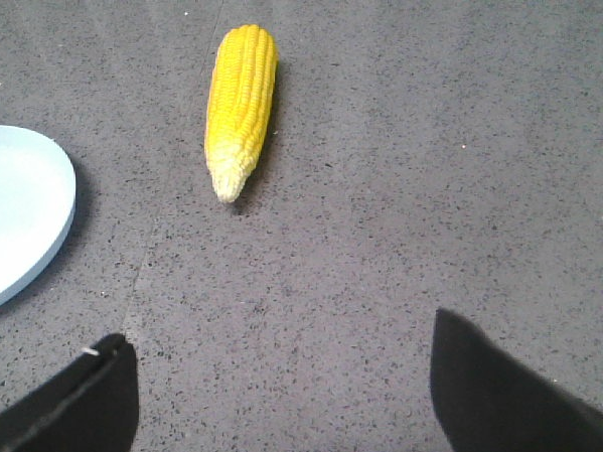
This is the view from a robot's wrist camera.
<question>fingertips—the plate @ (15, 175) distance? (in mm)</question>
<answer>350 millimetres</answer>
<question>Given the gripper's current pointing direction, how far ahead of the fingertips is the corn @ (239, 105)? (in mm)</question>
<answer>278 millimetres</answer>
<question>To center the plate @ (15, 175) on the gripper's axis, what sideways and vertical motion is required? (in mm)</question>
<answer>Left 209 millimetres, down 26 millimetres</answer>
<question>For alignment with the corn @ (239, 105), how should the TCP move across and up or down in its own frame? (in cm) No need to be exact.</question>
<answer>Left 3 centimetres, up 3 centimetres</answer>
